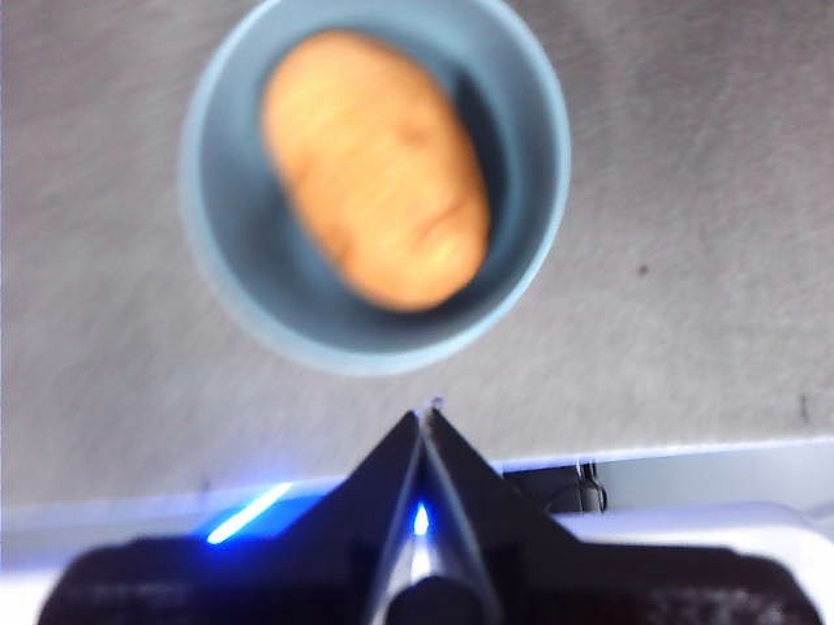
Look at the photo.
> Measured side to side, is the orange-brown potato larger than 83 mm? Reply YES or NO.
NO
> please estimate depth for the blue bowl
About 194 mm.
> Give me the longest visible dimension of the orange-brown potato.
It measures roughly 94 mm.
